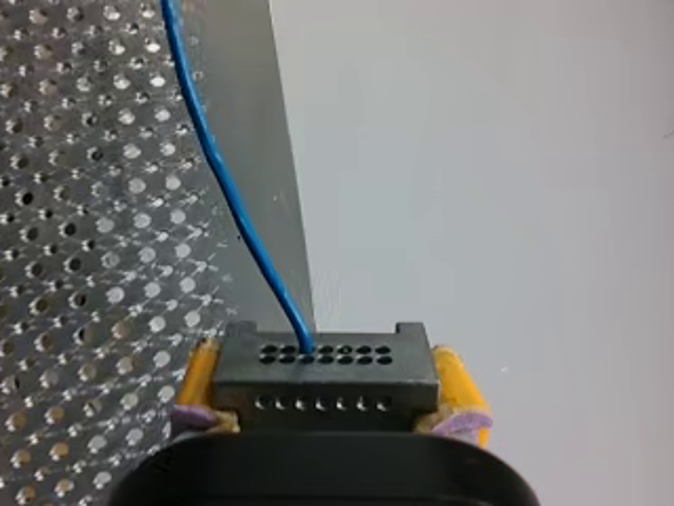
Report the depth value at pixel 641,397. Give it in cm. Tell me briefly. 115.6cm.
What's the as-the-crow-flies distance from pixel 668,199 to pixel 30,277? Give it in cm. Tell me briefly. About 116.7cm apart.
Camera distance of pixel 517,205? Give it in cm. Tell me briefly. I'd estimate 105.4cm.
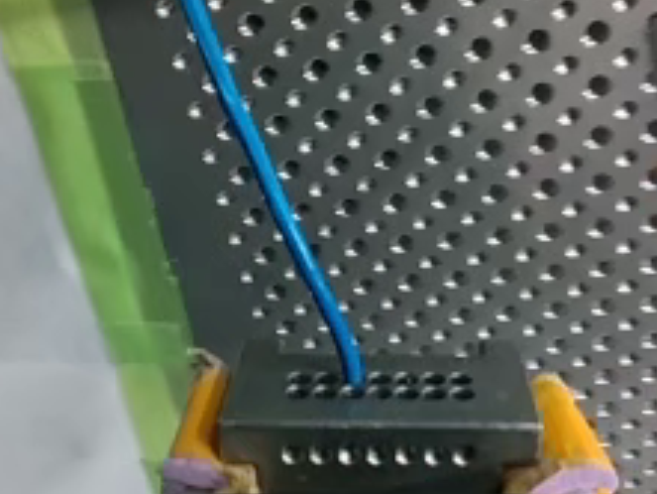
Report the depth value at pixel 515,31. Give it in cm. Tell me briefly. 31.4cm.
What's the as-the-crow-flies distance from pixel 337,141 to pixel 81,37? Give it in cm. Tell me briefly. About 10.3cm apart.
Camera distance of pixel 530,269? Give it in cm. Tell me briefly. I'd estimate 37.0cm.
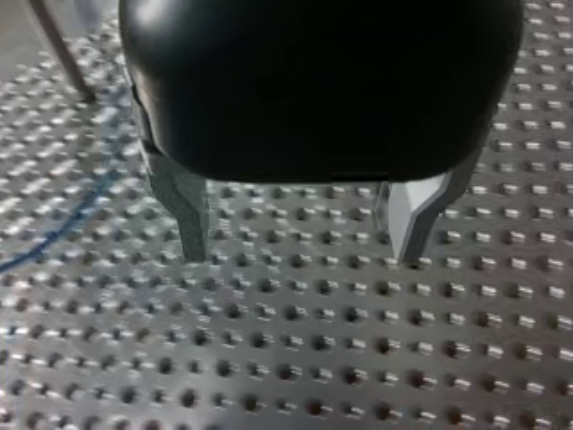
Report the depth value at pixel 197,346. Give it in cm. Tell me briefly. 25.1cm.
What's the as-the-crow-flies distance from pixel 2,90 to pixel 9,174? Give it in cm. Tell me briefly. About 8.2cm apart.
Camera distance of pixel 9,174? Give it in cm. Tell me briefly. I'd estimate 33.2cm.
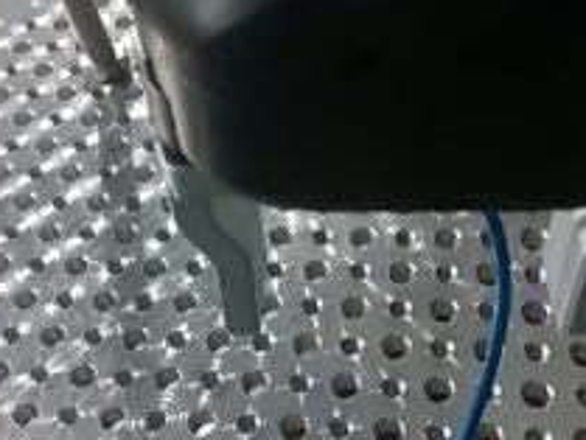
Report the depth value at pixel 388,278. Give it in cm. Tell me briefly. 27.5cm.
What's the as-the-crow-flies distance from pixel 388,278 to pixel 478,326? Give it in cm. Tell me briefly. About 3.4cm apart.
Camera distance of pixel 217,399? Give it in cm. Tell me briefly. I'd estimate 25.9cm.
